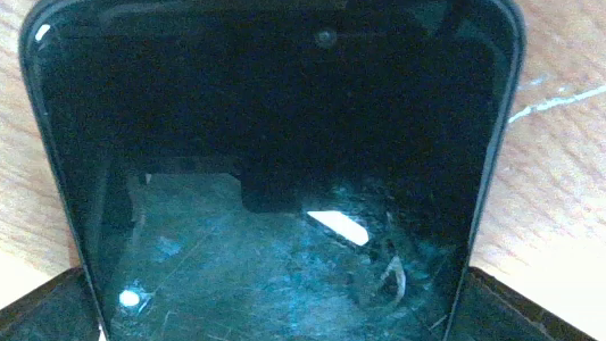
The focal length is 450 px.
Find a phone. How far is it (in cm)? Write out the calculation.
Position in the image: (273, 144)
Endpoints: (58, 185), (487, 185)
Size in pixels = 487 − 58 = 429 px
Physical size ≈ 7.6 cm
Depth = focal length × physical size / size in pixels = 450 × 7.6 / 429 = 8.0 cm
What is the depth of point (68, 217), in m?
0.081
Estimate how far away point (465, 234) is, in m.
0.084
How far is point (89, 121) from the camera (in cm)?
7.2
